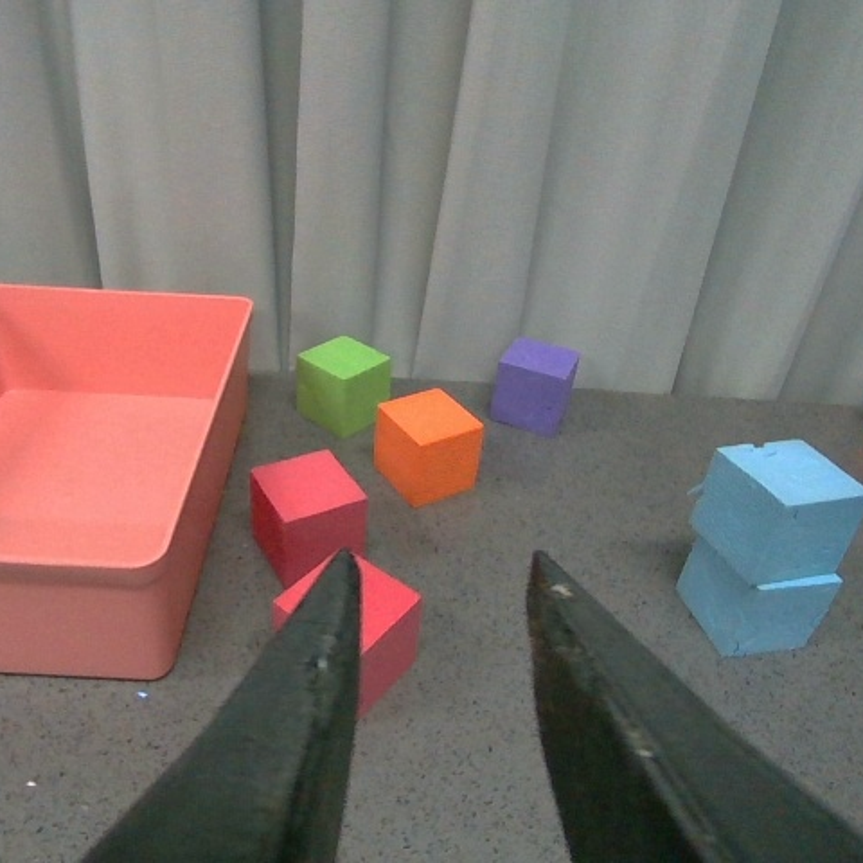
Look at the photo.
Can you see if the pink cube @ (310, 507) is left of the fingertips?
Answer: Yep.
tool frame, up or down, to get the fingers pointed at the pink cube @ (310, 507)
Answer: Down.
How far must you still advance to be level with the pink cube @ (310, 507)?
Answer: Approximately 11.6 in.
